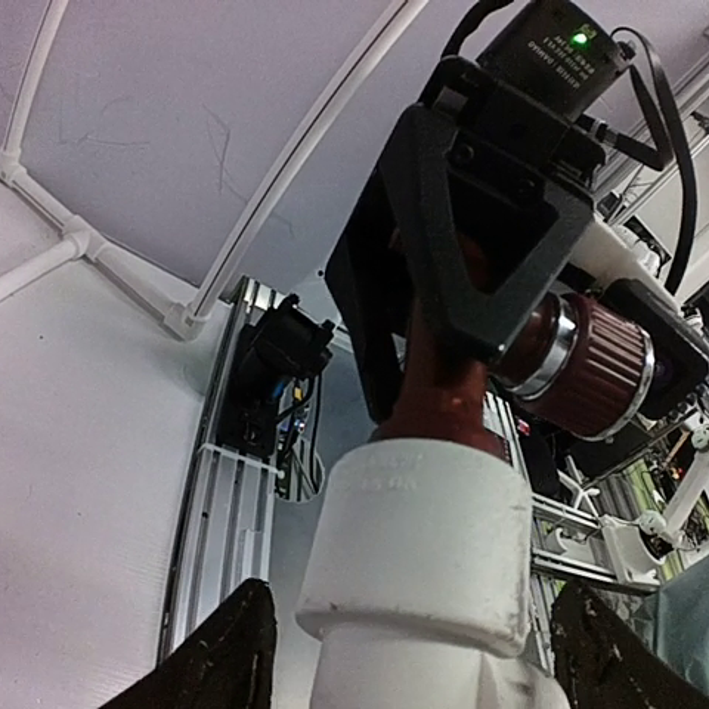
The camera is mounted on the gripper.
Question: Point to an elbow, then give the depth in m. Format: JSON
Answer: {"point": [415, 547], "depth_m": 0.064}

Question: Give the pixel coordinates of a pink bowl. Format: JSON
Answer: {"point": null}

